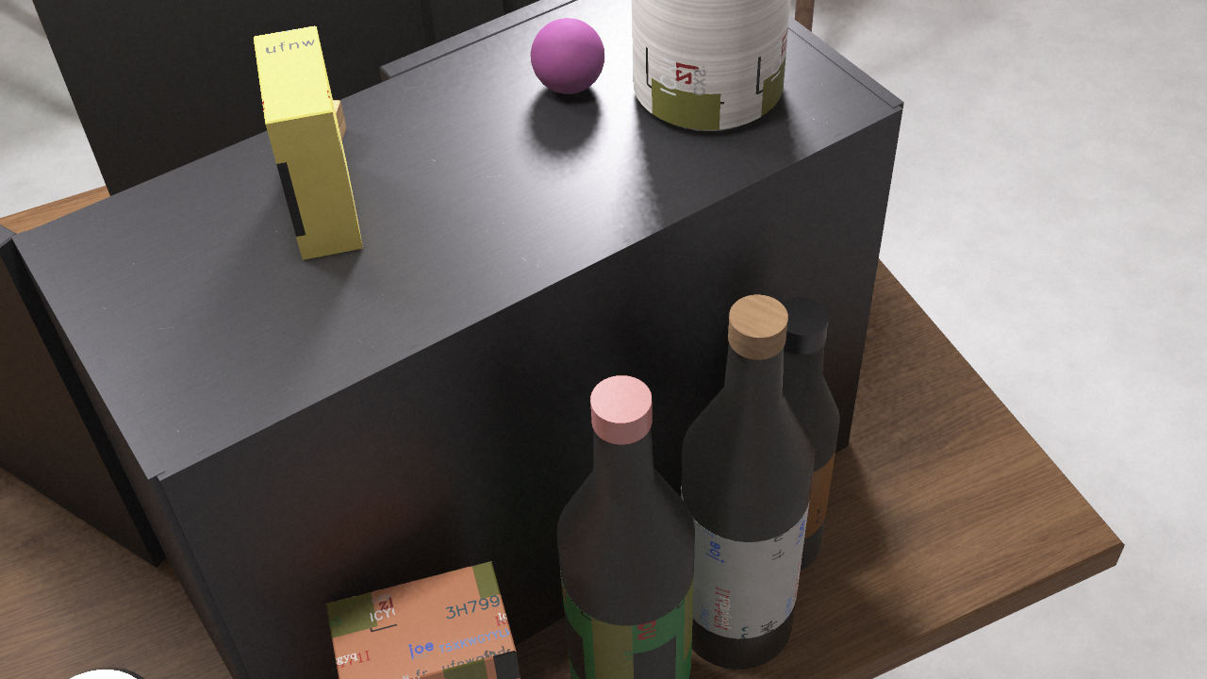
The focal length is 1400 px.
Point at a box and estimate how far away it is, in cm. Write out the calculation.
Location: (306, 141)
Endpoints: (281, 32), (330, 254)
Apparent span = sqrt((330 - 281)**2 + (254 - 32)**2) = 227 px
True span ~ 11.5 cm
Depth = focal length * true span / apparent span = 1400 * 11.5 / 227 = 70.9 cm
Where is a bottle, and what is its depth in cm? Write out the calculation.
Location: (626, 551)
Endpoints: (557, 527), (694, 527)
Apparent span = 694 - 557 = 137 px
True span ~ 7.4 cm
Depth = focal length * true span / apparent span = 1400 * 7.4 / 137 = 75.6 cm
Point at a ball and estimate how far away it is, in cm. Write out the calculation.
Location: (568, 56)
Endpoints: (568, 18), (568, 93)
Apparent span = 93 - 18 = 75 px
True span ~ 4.2 cm
Depth = focal length * true span / apparent span = 1400 * 4.2 / 75 = 78.4 cm
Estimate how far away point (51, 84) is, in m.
2.39
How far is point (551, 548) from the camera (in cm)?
88.1
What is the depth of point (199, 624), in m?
0.95
